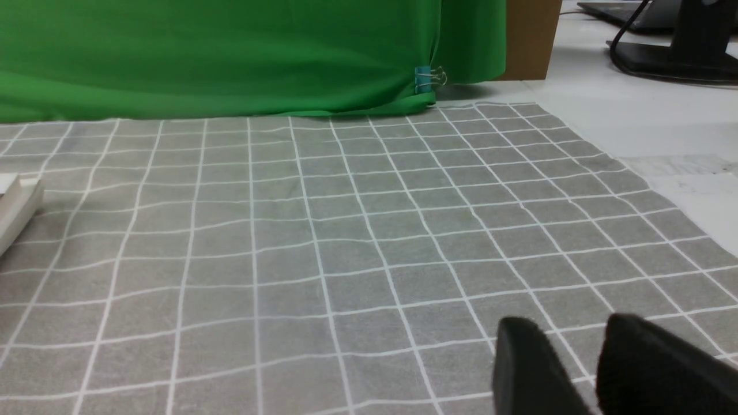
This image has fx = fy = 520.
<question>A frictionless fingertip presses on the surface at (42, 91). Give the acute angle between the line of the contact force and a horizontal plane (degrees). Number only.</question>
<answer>30</answer>
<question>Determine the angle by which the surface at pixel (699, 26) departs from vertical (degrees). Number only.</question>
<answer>0</answer>
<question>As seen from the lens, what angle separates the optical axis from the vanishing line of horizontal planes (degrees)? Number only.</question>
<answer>32</answer>
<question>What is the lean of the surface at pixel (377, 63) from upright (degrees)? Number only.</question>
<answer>2</answer>
